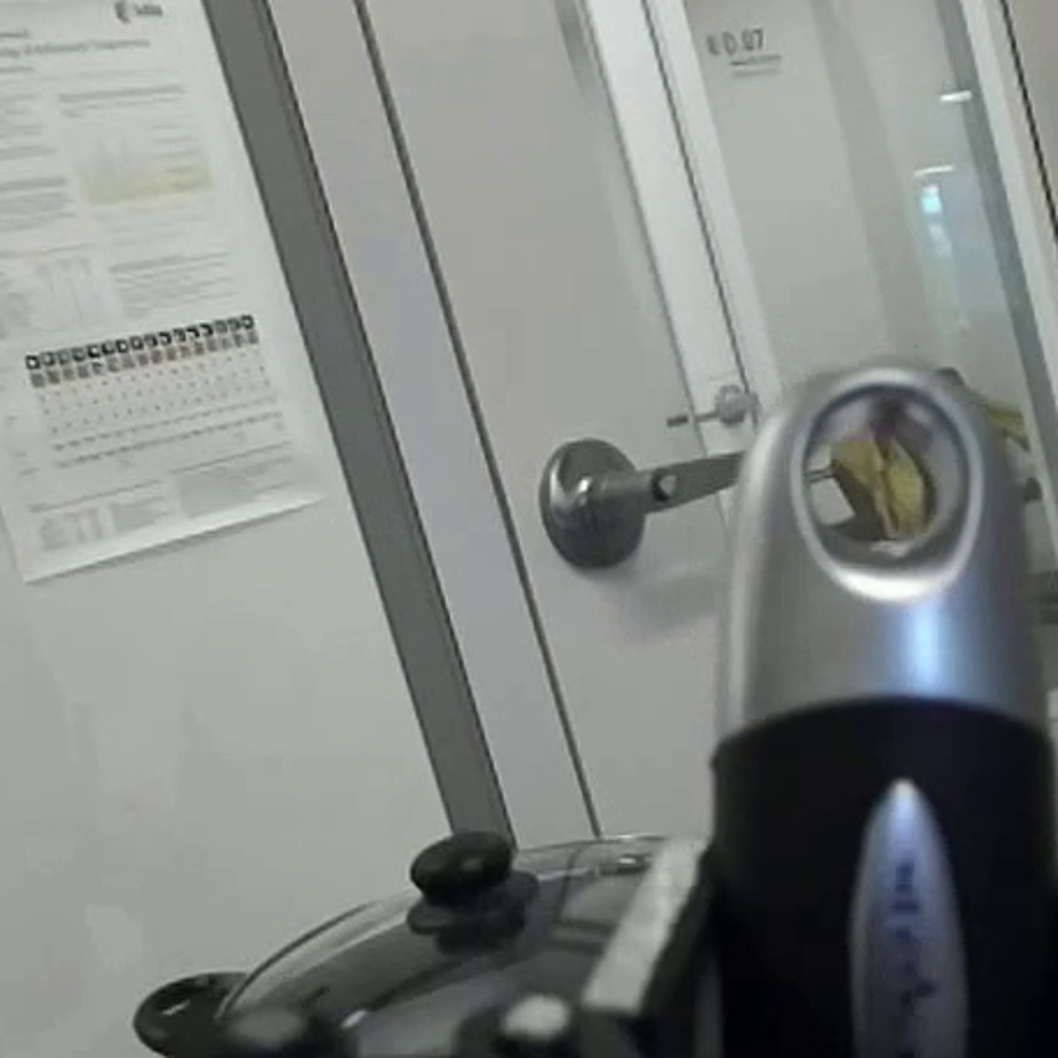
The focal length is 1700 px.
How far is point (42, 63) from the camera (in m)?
1.704
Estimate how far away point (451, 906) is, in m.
0.767
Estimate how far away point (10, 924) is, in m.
1.668
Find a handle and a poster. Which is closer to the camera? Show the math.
Handle: at (599, 497), depth ≈ 123.1 cm
Poster: at (52, 107), depth ≈ 170.9 cm
Comparison: 123.1 < 170.9
Closer to the camera: handle
